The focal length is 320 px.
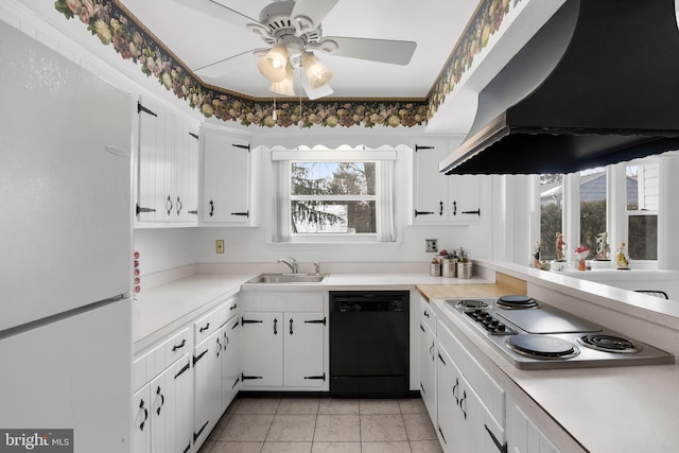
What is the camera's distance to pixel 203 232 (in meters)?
3.18

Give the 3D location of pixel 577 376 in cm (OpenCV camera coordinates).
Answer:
(74, 46, 100)

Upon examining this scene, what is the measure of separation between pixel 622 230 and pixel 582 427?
11.0 feet

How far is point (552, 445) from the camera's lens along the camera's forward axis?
0.81 m

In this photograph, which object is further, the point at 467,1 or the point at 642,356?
the point at 467,1

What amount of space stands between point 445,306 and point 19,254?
5.98 ft

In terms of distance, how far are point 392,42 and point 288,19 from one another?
19.1 inches

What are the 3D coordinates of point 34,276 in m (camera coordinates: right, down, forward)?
(-0.64, 0.10, 0.68)

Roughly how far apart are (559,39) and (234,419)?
9.15 ft

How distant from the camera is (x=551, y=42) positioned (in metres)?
1.20

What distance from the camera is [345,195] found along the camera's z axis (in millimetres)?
3383

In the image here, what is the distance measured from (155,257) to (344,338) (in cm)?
161

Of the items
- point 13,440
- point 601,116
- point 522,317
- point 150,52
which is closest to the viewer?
point 13,440

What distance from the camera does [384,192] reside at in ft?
10.8

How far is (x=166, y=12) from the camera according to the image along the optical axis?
6.15 feet

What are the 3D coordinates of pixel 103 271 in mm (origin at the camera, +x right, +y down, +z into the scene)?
(-646, 122, 888)

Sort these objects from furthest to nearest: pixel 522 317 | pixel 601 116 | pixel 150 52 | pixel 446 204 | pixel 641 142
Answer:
pixel 446 204, pixel 150 52, pixel 522 317, pixel 641 142, pixel 601 116

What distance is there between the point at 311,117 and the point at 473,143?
2022 millimetres

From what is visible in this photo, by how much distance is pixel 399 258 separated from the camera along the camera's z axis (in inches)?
127

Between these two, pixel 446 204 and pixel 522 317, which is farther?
pixel 446 204

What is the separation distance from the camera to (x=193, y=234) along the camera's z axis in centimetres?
314

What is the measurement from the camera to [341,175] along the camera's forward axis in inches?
133
